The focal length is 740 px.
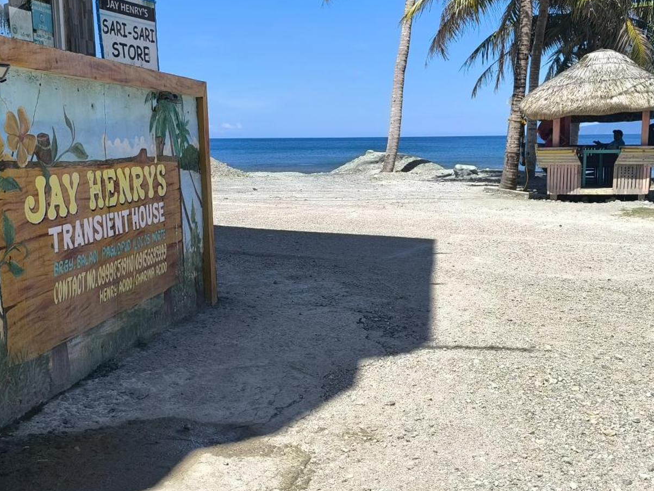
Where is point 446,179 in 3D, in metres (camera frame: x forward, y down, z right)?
(25.41, -2.28, 4.16)

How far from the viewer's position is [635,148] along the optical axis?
54.1ft

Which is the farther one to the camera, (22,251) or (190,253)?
(190,253)

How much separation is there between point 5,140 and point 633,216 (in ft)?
40.1

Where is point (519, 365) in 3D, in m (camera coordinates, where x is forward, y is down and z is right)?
(4.99, 0.82, 1.33)

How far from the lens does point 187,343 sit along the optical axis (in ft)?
18.3

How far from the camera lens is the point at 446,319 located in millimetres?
6249

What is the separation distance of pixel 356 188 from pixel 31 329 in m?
17.1

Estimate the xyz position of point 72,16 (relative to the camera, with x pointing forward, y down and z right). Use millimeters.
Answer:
(7167, -2146, -2372)

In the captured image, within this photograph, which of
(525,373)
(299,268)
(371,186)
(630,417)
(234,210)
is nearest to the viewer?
(630,417)

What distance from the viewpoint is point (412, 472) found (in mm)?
3527

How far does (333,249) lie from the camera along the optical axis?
983 centimetres

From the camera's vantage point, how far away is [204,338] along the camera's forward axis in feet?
18.7

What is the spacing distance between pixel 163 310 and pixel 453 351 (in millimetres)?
2244

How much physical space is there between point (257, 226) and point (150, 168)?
6.79 m

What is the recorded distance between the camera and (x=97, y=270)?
15.7ft

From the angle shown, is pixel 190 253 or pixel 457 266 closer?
pixel 190 253

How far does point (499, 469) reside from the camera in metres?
3.50

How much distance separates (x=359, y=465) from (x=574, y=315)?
3331 millimetres

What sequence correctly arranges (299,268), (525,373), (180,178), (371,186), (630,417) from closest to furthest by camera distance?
(630,417)
(525,373)
(180,178)
(299,268)
(371,186)

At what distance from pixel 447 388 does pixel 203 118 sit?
10.8 feet

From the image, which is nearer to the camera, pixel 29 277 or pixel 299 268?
pixel 29 277

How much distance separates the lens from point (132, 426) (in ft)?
13.4
